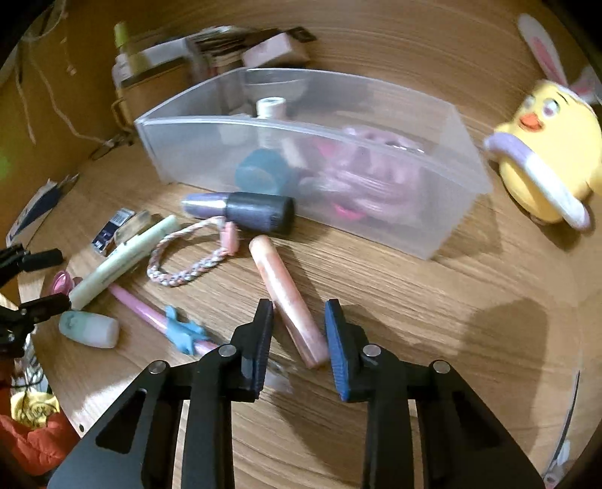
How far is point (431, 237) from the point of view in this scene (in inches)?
5.04

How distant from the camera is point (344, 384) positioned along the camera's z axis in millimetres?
64

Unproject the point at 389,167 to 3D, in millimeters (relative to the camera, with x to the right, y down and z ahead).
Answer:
(46, -41, 104)

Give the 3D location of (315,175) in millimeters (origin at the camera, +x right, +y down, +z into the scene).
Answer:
(11, -44, 132)

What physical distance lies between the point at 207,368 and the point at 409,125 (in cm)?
26.8

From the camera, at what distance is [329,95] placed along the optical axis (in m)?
0.22

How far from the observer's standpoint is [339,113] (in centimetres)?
23.1

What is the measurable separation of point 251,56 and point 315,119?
0.453 ft

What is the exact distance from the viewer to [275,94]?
0.790 ft

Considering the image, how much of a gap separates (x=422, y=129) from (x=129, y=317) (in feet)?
1.04

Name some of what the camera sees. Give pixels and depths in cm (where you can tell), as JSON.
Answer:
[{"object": "peach tube", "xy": [287, 296], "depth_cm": 12.3}, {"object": "clear plastic box", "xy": [169, 150]}, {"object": "yellow plush", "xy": [545, 150]}, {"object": "braided bracelet", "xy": [180, 263]}, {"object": "purple bottle", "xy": [245, 210], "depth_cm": 14.6}]

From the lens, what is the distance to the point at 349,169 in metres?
0.12

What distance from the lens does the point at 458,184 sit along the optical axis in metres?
0.09

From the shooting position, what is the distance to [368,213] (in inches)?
5.45

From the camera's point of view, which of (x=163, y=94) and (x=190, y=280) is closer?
(x=190, y=280)

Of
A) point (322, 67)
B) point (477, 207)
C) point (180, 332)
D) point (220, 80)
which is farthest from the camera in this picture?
point (322, 67)

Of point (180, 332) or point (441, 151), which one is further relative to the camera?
point (441, 151)

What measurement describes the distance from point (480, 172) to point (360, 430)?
149 mm
